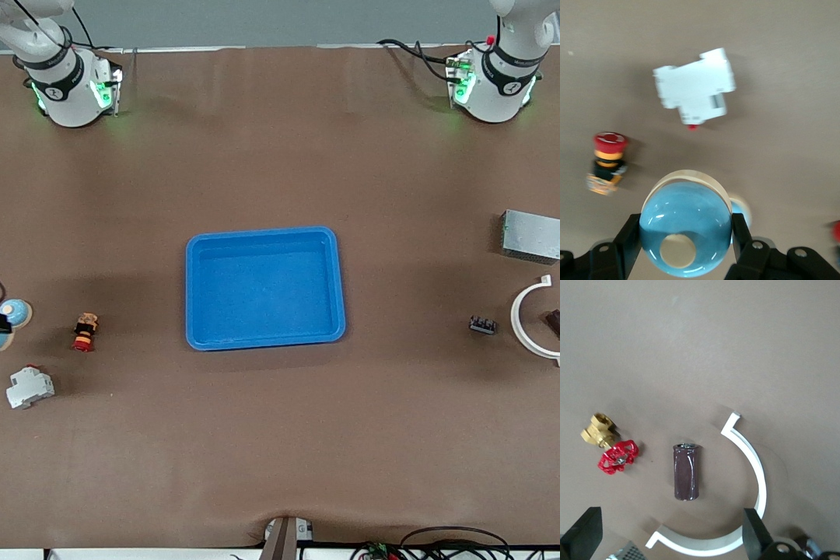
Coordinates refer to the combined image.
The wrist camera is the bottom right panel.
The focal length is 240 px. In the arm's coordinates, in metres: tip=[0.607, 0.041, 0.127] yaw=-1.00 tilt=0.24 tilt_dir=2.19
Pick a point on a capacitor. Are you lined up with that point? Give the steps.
Capacitor: at (686, 472)
Where the gripper would land: (704, 470)
Gap right in the picture ≈ -0.018 m
Gap up in the picture ≈ 0.004 m
Picture right, in the arm's axes = (cos(yaw), sin(yaw)) = (cos(-1.00), sin(-1.00)) = (0.540, -0.841)
Picture up, in the arm's axes = (-sin(yaw), cos(yaw)) = (0.841, 0.540)
Move = gap right × picture right + gap up × picture up = -0.018 × (0.540, -0.841) + 0.004 × (0.841, 0.540) = (-0.006, 0.017) m
New position = tip + move = (0.607, 0.041) + (-0.006, 0.017) = (0.601, 0.058) m
Distance to move = √((-0.006)² + 0.017²) = 0.018 m
Lined up (within 0.02 m)? 0.018 < 0.02, so yes
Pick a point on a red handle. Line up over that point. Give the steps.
Red handle: at (619, 457)
Where the gripper would land: (704, 470)
Gap right in the picture ≈ -0.095 m
Gap up in the picture ≈ 0.021 m
Picture right, in the arm's axes = (cos(yaw), sin(yaw)) = (cos(-1.00), sin(-1.00)) = (0.540, -0.841)
Picture up, in the arm's axes = (-sin(yaw), cos(yaw)) = (0.841, 0.540)
Move = gap right × picture right + gap up × picture up = -0.095 × (0.540, -0.841) + 0.021 × (0.841, 0.540) = (-0.034, 0.091) m
New position = tip + move = (0.607, 0.041) + (-0.034, 0.091) = (0.573, 0.132) m
Distance to move = √((-0.034)² + 0.091²) = 0.097 m
Already lined up (within 0.02 m)? 0.097 ≥ 0.02, so no
